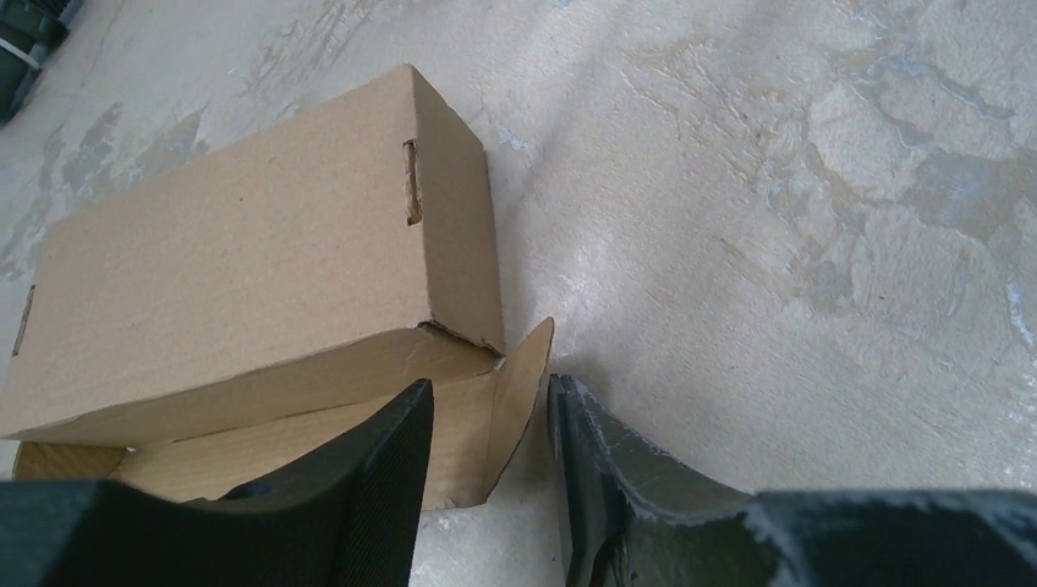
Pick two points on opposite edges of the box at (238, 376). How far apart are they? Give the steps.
Real size: about 17.7 cm
Endpoints: (89, 445), (497, 259)
Size in pixels = sqrt((497 - 89)^2 + (445 - 259)^2) = 448 px
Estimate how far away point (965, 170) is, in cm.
15.2
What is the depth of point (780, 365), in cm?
15.2
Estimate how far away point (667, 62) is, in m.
0.199
